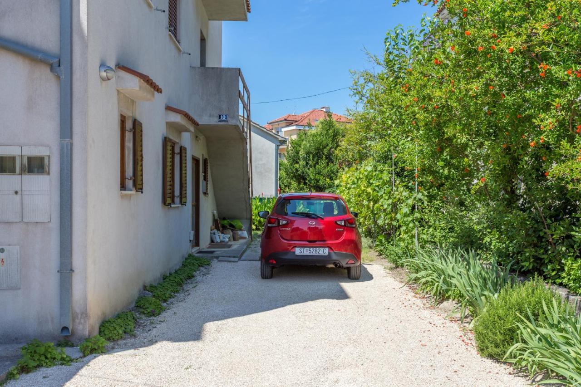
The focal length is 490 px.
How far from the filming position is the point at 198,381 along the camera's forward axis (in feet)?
13.6

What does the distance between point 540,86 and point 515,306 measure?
227 cm

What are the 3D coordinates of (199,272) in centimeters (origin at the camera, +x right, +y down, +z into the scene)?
(-179, 156, 957)

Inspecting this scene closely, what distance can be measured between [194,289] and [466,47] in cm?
549

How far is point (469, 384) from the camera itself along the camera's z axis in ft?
13.5

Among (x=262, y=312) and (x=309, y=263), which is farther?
(x=309, y=263)

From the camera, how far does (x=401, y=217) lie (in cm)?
980

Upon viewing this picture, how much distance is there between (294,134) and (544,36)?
6116cm

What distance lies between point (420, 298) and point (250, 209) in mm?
8739

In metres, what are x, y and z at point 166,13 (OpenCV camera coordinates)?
(-2.25, -3.27, 8.85)

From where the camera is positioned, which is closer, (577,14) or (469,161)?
(577,14)

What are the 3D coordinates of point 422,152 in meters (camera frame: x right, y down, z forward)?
(2.00, -0.63, 7.39)

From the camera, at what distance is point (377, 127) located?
12.2 metres

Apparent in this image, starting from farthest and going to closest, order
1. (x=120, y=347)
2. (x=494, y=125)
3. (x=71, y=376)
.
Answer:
(x=494, y=125)
(x=120, y=347)
(x=71, y=376)

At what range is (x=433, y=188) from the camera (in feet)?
30.9

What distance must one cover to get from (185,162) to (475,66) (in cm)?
626

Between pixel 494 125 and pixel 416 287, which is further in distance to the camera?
pixel 416 287

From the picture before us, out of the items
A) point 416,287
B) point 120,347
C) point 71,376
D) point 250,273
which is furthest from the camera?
point 250,273

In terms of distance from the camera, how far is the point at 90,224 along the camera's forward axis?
491 cm

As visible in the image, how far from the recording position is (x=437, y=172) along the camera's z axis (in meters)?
7.98

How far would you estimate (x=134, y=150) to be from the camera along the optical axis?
21.2 feet

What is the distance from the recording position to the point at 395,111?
784 cm

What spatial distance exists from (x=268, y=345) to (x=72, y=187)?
255 cm
